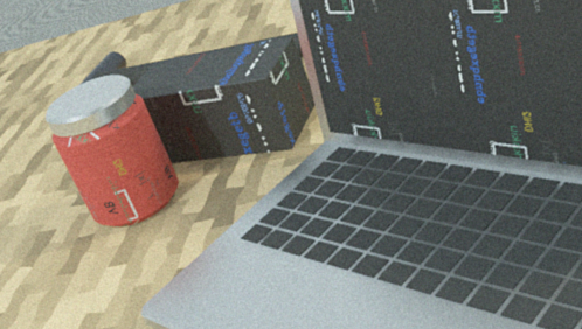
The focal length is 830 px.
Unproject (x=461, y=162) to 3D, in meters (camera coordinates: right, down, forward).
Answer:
(0.110, -0.001, 0.547)

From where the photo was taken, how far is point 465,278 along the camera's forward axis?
0.453 m

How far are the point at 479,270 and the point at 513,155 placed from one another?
9.6 cm

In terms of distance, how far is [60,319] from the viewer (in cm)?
55.9

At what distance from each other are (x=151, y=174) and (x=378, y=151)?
0.562 feet

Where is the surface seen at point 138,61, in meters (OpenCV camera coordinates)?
(-0.178, -0.121, 0.955)

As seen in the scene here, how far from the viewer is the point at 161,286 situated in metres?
0.554

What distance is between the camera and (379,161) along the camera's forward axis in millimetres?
578

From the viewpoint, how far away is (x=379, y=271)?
479mm

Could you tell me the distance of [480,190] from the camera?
20.22 inches

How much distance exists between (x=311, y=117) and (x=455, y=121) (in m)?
0.182

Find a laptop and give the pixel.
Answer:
(485,159)

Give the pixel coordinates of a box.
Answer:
(228, 100)

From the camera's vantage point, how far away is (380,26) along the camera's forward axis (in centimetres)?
53.9

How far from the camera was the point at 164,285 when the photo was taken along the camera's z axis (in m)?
0.555

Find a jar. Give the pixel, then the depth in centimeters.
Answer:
(112, 151), 59.9 centimeters
